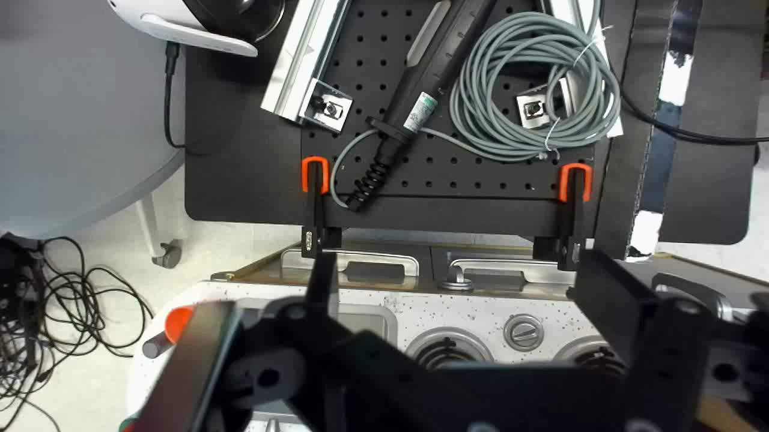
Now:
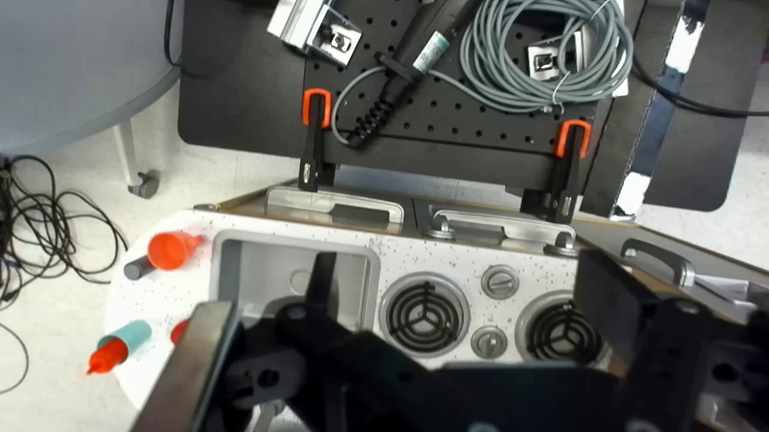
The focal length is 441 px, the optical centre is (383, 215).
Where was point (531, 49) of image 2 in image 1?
[519, 98]
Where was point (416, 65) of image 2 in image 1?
[406, 125]
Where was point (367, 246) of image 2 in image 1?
[382, 304]
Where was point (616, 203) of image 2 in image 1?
[630, 243]
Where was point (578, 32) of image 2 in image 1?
[563, 79]
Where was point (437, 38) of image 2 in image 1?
[424, 97]
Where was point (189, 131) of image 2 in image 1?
[194, 209]
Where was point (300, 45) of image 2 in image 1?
[293, 118]
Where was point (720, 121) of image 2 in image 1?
[727, 150]
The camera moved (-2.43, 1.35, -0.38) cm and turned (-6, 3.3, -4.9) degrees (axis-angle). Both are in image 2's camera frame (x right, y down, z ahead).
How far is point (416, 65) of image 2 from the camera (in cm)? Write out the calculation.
In image 1: (406, 125)
Lens distortion: small
Corrected for the turn = (406, 125) rotated by (6, -3.3, 4.9) degrees = (391, 77)
Disparity in x = 391 - 416 = -25 px
Pixels from centre = 391 - 383 = 8 px
Depth = (focal length · move right - pixels from centre · move ahead) / disparity = (441 · (-2.43) - 8 · (-0.38)) / (-25) = (-1071.63 - (-3.04)) / (-25) = -1068.59 / (-25) = 42.7 cm
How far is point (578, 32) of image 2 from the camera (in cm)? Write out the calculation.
In image 1: (563, 79)
Lens distortion: small
Corrected for the turn = (563, 79) rotated by (6, -3.3, 4.9) degrees = (553, 46)
Disparity in x = 553 - 578 = -25 px
Pixels from centre = 553 - 383 = 170 px
Depth = (focal length · move right - pixels from centre · move ahead) / disparity = (441 · (-2.43) - 170 · (-0.38)) / (-25) = (-1071.63 - (-64.6)) / (-25) = -1007.03 / (-25) = 40.3 cm
